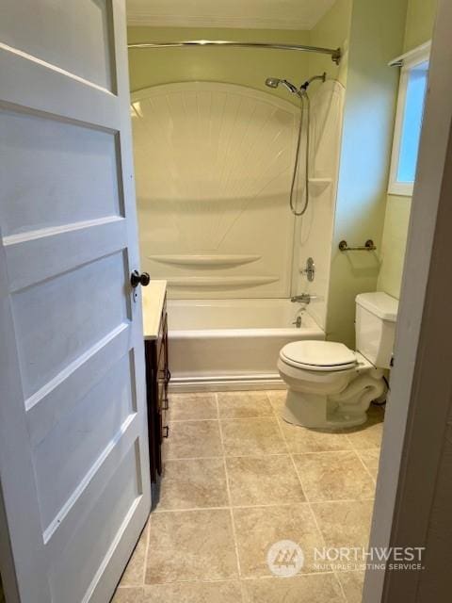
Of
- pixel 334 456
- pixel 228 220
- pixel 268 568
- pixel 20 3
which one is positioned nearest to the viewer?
pixel 20 3

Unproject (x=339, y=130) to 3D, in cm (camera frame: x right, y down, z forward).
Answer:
(68, -102, 252)

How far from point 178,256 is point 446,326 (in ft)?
9.49

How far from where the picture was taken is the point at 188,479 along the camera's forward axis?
204 cm

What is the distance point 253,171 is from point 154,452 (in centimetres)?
236

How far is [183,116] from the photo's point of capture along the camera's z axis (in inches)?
128

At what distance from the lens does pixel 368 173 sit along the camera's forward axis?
2557mm

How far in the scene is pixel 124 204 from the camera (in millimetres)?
1365

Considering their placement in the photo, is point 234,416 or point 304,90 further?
point 304,90

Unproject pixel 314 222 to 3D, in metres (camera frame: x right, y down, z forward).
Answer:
(0.66, -0.58, 3.12)

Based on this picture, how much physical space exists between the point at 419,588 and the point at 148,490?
3.56ft

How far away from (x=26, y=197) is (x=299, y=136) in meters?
2.78

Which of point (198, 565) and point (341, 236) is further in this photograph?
point (341, 236)

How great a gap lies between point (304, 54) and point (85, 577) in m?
3.40

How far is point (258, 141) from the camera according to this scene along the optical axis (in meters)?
3.34

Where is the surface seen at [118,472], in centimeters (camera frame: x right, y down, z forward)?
(-37, 58, 144)

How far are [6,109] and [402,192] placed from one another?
2.18 metres

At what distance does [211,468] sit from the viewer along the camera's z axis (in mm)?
2115

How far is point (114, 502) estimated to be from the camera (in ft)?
4.67

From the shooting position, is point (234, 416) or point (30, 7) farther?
point (234, 416)

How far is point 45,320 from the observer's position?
957mm

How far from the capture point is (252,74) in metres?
3.17

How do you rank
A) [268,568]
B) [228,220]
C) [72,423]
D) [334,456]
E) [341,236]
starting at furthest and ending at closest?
[228,220] > [341,236] > [334,456] > [268,568] > [72,423]
